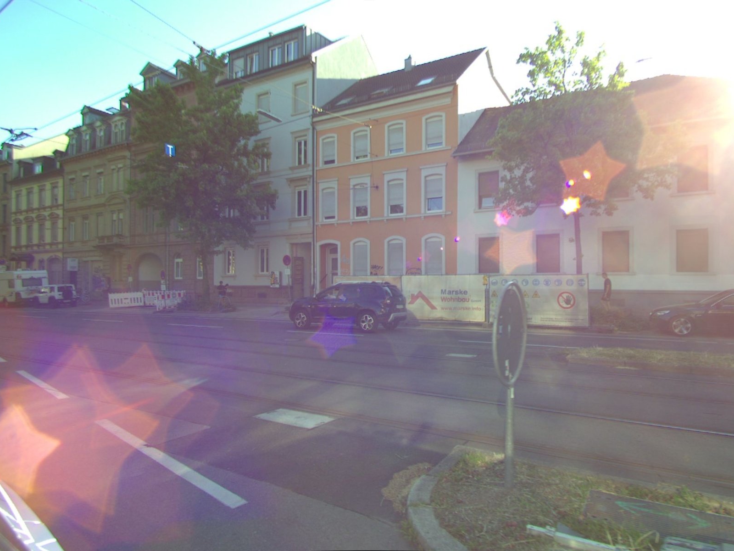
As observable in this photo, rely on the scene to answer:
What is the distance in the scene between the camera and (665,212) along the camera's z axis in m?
19.0

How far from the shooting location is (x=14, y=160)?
49713mm

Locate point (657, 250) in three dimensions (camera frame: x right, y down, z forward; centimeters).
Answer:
(1229, -101, 1921)

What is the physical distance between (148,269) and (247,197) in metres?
18.8

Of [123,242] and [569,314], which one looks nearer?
[569,314]

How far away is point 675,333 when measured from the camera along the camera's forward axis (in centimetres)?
1410

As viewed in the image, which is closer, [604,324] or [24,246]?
[604,324]

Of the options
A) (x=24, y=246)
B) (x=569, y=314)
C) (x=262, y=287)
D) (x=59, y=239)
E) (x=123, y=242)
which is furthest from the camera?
(x=24, y=246)

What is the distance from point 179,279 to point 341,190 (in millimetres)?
15991

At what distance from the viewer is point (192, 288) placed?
112 ft

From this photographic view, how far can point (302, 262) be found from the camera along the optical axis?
99.5 feet

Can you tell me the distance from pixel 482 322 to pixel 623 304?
7.35m

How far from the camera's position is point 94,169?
41.0 metres

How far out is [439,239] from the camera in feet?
80.2

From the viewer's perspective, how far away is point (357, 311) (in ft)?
48.5

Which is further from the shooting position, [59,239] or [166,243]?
[59,239]

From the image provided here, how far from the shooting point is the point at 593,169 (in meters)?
14.8

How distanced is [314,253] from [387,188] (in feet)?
19.9

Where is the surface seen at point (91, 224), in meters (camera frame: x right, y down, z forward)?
(-24.71, -4.41, 41.36)

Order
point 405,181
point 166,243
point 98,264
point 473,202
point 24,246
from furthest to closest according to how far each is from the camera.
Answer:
1. point 24,246
2. point 98,264
3. point 166,243
4. point 405,181
5. point 473,202

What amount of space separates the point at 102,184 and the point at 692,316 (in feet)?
144

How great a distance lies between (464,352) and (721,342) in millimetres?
7574

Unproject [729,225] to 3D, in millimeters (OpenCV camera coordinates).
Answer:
(14368, -1941, 17975)
